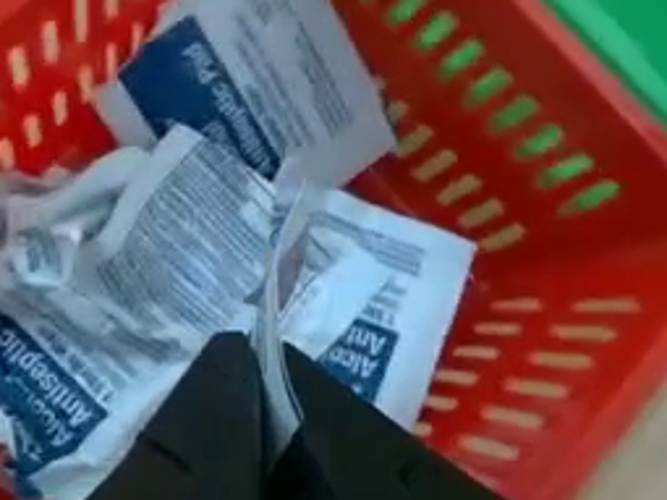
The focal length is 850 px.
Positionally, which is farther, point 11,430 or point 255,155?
point 255,155

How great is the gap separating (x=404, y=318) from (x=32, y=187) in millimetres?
75

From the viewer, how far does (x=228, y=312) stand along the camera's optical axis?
0.155 meters

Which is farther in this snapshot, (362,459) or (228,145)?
(228,145)

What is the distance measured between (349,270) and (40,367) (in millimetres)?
63

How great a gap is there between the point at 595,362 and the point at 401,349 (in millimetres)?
35

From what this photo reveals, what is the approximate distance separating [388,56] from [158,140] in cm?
4.9

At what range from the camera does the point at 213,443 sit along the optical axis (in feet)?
0.245

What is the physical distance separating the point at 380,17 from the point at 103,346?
0.082m

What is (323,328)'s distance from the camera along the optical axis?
0.164 m

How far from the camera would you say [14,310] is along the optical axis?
13.4 cm

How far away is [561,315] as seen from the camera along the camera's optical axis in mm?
169

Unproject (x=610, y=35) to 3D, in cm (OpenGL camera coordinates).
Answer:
(4.6, 3.6, -15.2)

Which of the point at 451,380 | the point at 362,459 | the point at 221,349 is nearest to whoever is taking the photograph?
the point at 362,459

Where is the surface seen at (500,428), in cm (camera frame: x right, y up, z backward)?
(2.8, -3.1, -15.4)

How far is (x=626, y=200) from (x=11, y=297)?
0.360 feet

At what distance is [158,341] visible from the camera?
141 mm

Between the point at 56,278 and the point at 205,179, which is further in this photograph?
the point at 205,179

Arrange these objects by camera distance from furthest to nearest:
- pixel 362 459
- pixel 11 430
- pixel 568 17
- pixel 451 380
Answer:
pixel 451 380
pixel 568 17
pixel 11 430
pixel 362 459

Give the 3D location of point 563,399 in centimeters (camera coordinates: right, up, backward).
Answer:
(3.7, -2.5, -15.1)

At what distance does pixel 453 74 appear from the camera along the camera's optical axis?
0.543ft

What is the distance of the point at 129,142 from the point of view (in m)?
0.159

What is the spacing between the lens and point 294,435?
3.27 inches
